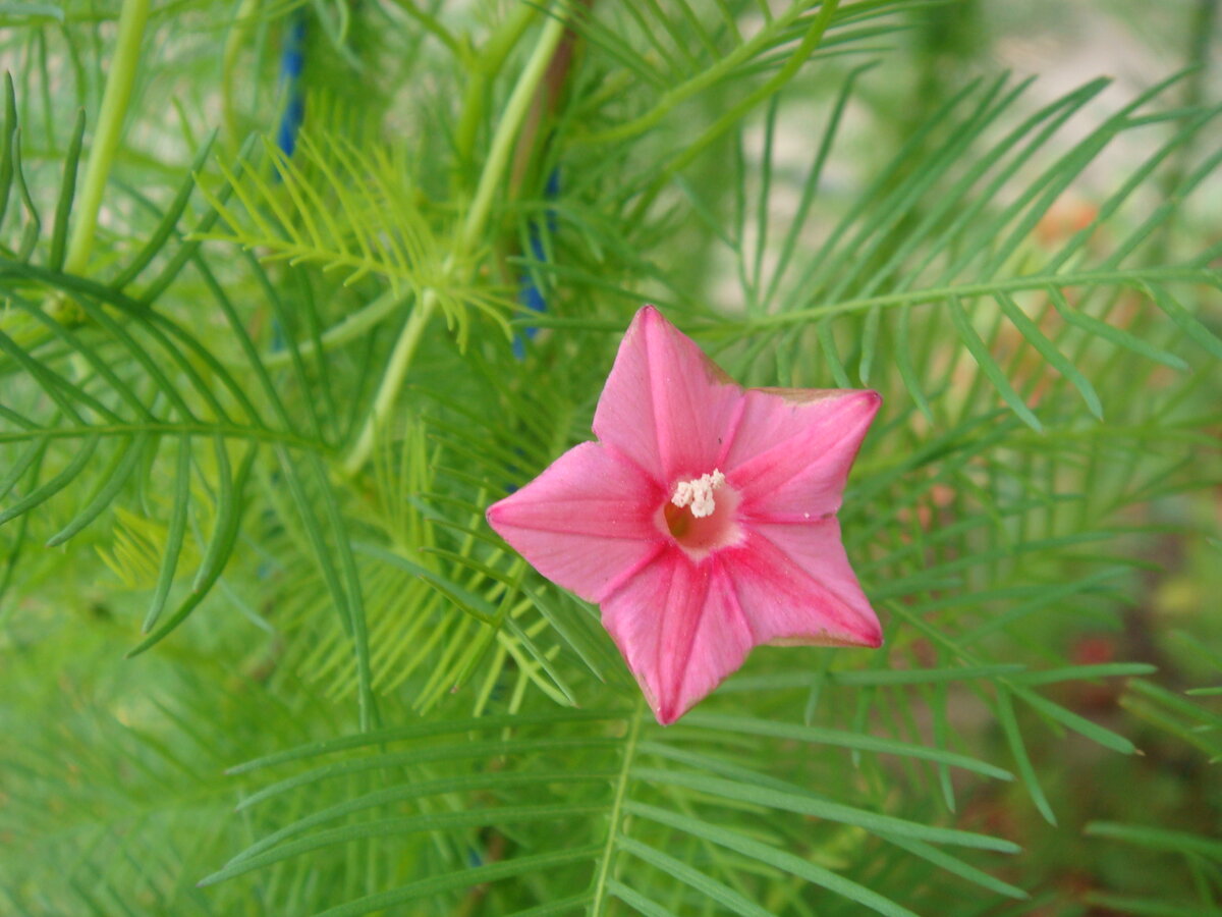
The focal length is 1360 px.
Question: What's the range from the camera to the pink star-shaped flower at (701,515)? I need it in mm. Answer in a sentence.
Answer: The pink star-shaped flower at (701,515) sits about 73 millimetres away.

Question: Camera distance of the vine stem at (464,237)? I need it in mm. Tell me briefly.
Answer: About 90 millimetres from the camera.

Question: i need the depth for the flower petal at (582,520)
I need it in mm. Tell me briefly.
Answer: Depth: 70 millimetres.

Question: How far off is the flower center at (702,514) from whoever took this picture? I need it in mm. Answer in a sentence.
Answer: The flower center at (702,514) sits about 72 millimetres away.

